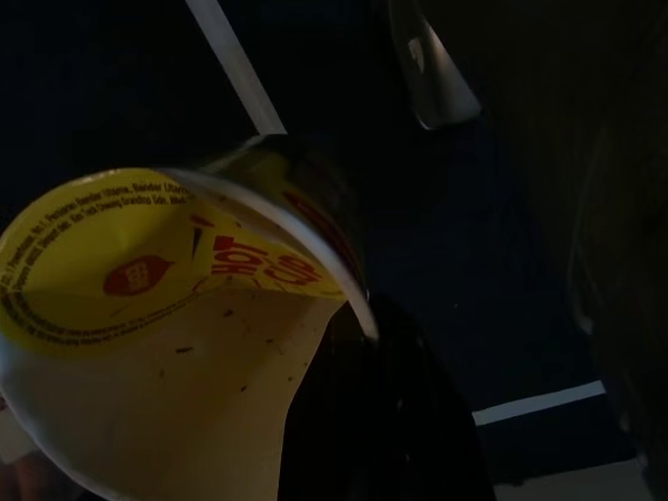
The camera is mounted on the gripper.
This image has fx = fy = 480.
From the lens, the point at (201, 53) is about 0.51 metres away.
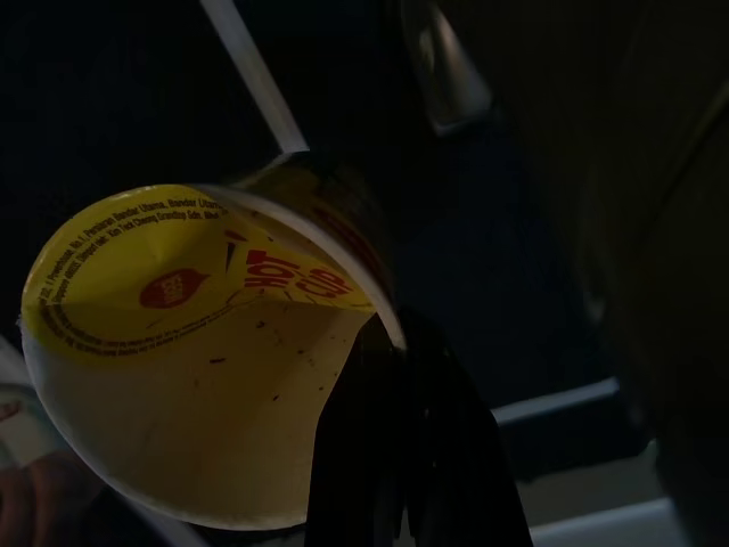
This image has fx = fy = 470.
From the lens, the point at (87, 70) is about 0.50 metres away.
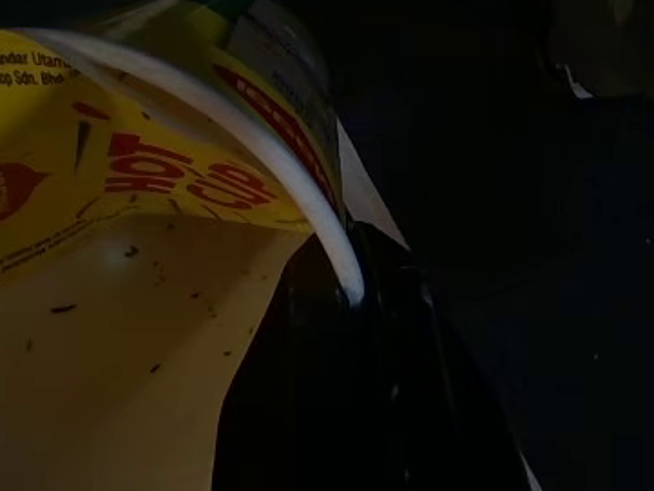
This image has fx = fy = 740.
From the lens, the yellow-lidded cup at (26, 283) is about 0.13 metres away.
